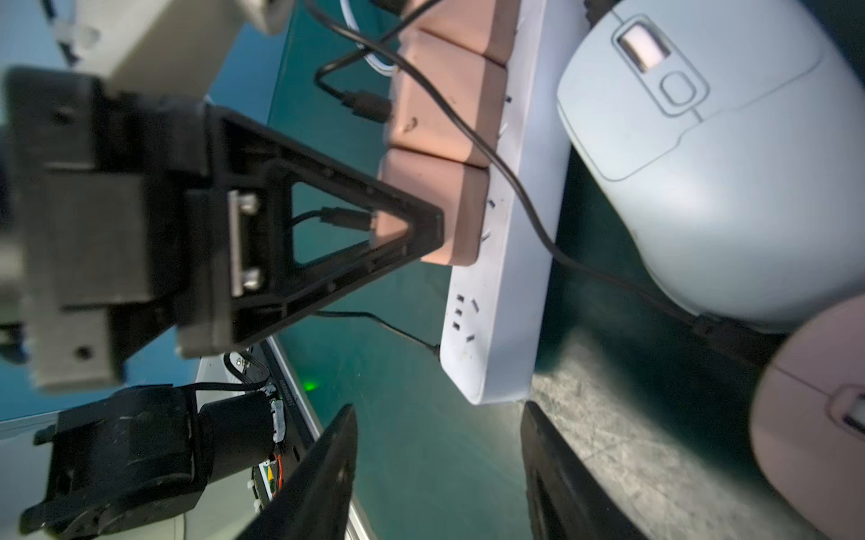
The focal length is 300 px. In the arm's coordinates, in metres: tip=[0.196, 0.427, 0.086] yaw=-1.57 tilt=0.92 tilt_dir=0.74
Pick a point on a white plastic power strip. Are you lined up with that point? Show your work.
White plastic power strip: pixel (497, 295)
Spot straight below the gripper: (492, 405)
Gap right in the picture ≈ 0.006 m
Gap up in the picture ≈ 0.041 m
Picture right, in the arm's axes = (cos(yaw), sin(yaw)) = (cos(-1.57), sin(-1.57)) = (0.001, -1.000)
Picture up, in the arm's axes = (-sin(yaw), cos(yaw)) = (1.000, 0.001)
Move = gap right · picture right + gap up · picture up = 0.006 · (0.001, -1.000) + 0.041 · (1.000, 0.001) = (0.041, -0.006) m
New position = tip + move = (0.196, 0.427) + (0.041, -0.006) = (0.237, 0.421) m
Length of the move = √(0.041² + (-0.006)²) = 0.041 m
Lined up (within 0.02 m)? 0.041 ≥ 0.02, so no
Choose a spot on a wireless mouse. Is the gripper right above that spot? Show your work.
Wireless mouse: pixel (713, 96)
Spot straight below the gripper: (492, 405)
Gap right in the picture ≈ 0.074 m
Gap up in the picture ≈ 0.087 m
Picture right, in the arm's axes = (cos(yaw), sin(yaw)) = (cos(-1.57), sin(-1.57)) = (0.001, -1.000)
Picture up, in the arm's axes = (-sin(yaw), cos(yaw)) = (1.000, 0.001)
Move = gap right · picture right + gap up · picture up = 0.074 · (0.001, -1.000) + 0.087 · (1.000, 0.001) = (0.087, -0.074) m
New position = tip + move = (0.196, 0.427) + (0.087, -0.074) = (0.283, 0.353) m
Length of the move = √(0.087² + (-0.074)²) = 0.114 m
Lined up (within 0.02 m)? 0.114 ≥ 0.02, so no
